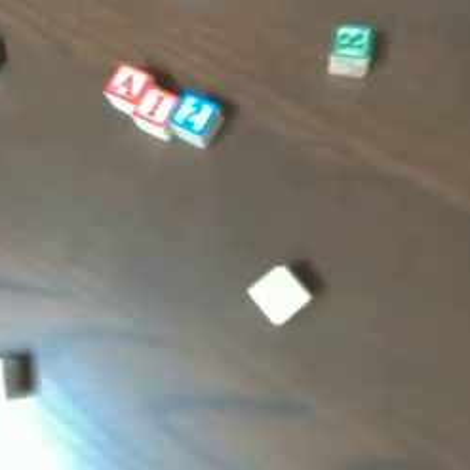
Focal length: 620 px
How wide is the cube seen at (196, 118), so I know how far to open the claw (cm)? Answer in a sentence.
The real width of the cube seen at (196, 118) is roughly 3.6 cm.
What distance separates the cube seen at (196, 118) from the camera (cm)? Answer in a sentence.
From the lens, the cube seen at (196, 118) is about 48.0 cm away.
